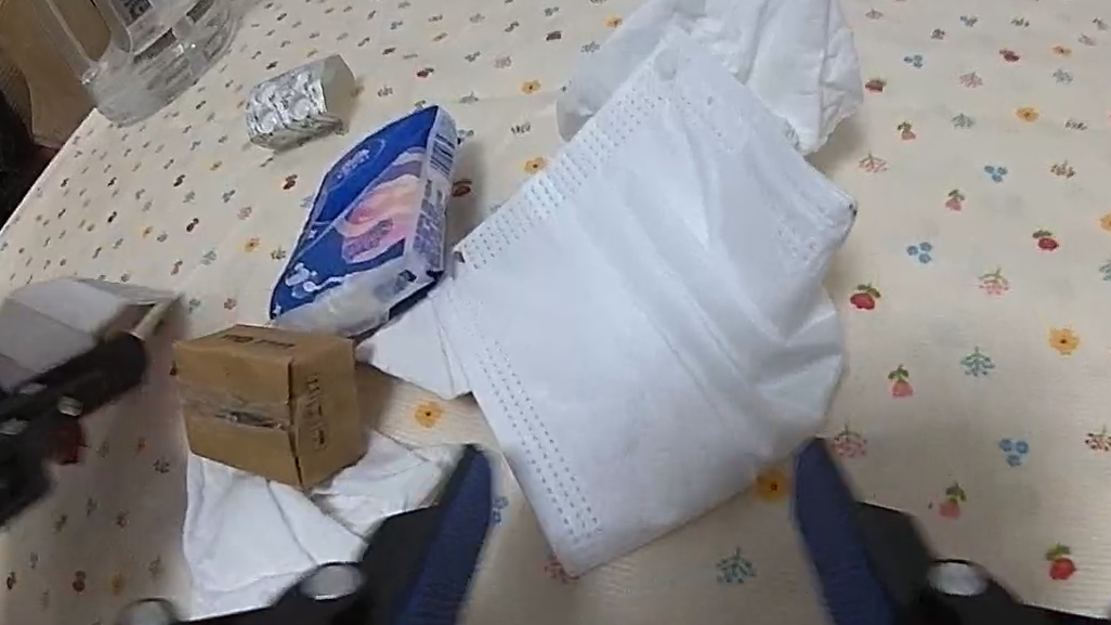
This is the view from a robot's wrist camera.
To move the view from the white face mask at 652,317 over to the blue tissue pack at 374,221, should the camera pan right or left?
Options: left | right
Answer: left
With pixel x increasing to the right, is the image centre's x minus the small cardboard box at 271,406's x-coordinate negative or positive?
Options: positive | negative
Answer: positive
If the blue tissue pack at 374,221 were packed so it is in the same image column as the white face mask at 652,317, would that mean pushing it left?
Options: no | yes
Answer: no
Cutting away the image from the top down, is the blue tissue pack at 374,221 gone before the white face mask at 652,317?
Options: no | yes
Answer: yes
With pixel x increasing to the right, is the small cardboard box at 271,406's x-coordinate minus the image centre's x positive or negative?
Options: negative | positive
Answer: negative
